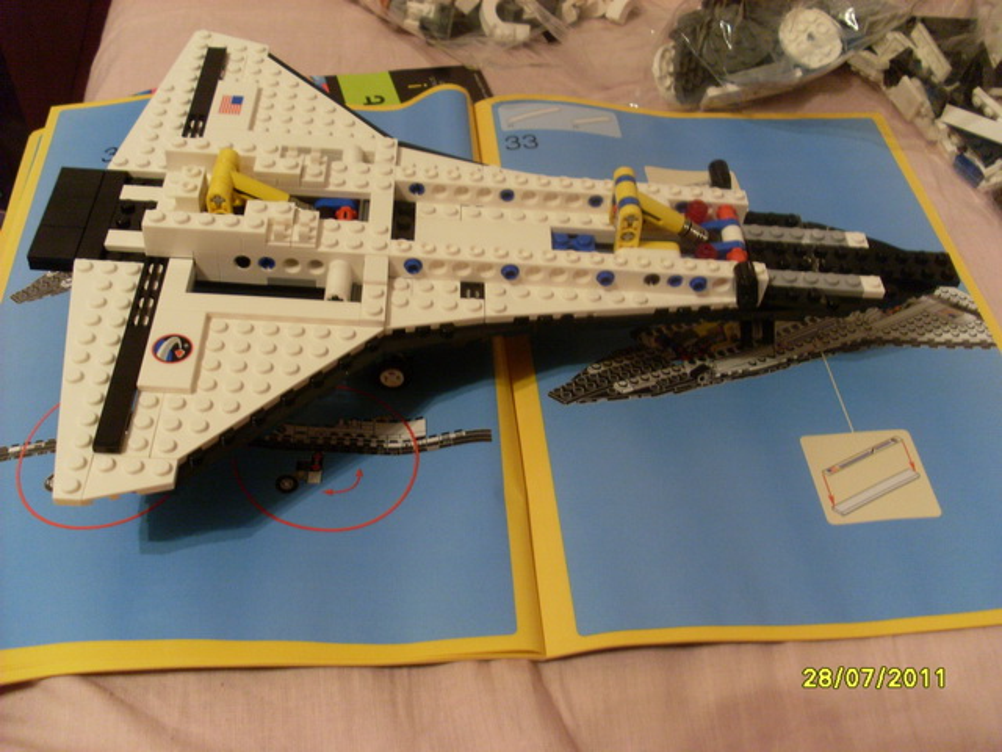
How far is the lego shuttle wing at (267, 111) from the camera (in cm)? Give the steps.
Endpoints: (111, 167), (389, 137)
Actual size ~ 11.1 cm
Size in the image = sqrt((389 - 111)**2 + (167 - 137)**2) = 280 px
Focal length ~ 1100 px
Distance from the camera = focal length * actual size / size in the image = 1100 * 11.1 / 280 = 43.6 cm
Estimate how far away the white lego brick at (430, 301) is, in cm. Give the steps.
Endpoints: (388, 302), (484, 305)
Actual size ~ 3.2 cm
Size in the image = sqrt((484 - 388)**2 + (305 - 302)**2) = 96 px
Distance from the camera = focal length * actual size / size in the image = 1100 * 3.2 / 96 = 36.7 cm
